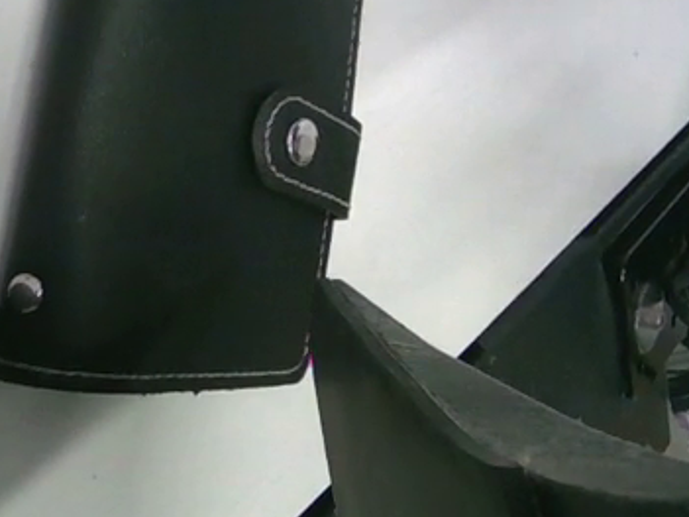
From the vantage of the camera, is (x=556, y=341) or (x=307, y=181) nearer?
(x=307, y=181)

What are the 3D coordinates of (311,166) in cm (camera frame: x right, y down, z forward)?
(-0.8, -2.0, 18.5)

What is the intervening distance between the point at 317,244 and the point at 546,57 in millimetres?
157

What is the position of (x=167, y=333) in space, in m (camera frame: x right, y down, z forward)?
(-0.034, 0.014, 0.160)

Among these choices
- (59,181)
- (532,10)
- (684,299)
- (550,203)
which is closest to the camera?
(59,181)

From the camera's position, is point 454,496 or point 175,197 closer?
point 454,496

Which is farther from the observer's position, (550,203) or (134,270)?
(550,203)

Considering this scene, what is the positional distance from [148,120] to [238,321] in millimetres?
48

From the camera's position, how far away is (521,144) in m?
0.31

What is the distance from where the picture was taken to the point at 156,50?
15.0cm

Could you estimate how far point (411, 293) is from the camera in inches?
10.39

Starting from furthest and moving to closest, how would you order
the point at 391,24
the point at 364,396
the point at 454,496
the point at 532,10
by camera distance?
the point at 532,10 > the point at 391,24 > the point at 364,396 > the point at 454,496

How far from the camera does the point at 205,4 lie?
0.16m

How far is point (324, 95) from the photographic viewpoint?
190 mm

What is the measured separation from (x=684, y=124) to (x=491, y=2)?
0.19 meters

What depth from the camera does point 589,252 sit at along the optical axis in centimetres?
35.7

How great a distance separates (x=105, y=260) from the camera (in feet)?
0.48

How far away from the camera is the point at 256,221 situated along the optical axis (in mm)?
177

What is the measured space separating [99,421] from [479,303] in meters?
0.16

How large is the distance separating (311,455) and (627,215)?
20.4cm

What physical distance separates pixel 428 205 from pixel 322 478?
3.38 inches

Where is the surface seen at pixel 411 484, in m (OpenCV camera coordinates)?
(0.006, 0.022, 0.089)

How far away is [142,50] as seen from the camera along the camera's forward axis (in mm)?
147
